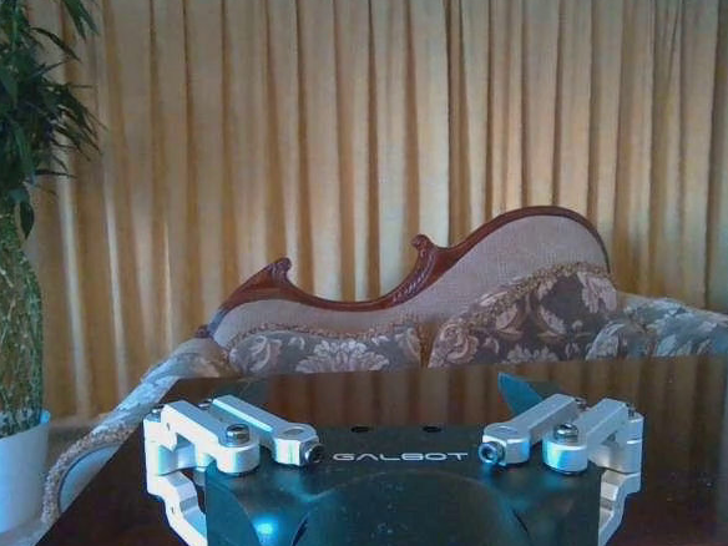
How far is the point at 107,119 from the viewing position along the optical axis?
229.4 centimetres

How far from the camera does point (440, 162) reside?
2452 millimetres

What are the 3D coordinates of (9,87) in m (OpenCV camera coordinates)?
(-1.074, -0.561, 1.460)

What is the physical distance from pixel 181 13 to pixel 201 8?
0.314 feet

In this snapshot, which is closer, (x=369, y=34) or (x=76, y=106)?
(x=76, y=106)

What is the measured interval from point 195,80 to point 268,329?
1.354 metres

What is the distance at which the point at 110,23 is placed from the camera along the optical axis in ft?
7.368

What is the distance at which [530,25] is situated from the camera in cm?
249.7

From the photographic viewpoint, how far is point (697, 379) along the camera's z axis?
72.7cm

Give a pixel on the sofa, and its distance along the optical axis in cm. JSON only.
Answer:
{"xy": [458, 307], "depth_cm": 192.1}

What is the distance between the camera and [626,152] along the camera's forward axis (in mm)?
2624

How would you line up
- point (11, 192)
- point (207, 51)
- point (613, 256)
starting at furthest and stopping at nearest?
point (613, 256)
point (207, 51)
point (11, 192)

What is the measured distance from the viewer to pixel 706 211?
266.3 cm

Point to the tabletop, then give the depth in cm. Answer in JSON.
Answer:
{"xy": [670, 400], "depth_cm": 65.7}

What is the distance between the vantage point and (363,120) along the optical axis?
2424 millimetres

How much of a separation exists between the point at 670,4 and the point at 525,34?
31.70 inches

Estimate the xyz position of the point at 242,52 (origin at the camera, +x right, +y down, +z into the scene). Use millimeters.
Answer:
(-583, -1056, 2331)

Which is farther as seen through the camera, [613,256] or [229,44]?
[613,256]

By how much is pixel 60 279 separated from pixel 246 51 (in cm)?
141.6

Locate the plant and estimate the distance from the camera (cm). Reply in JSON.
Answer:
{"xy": [9, 213], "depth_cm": 170.7}
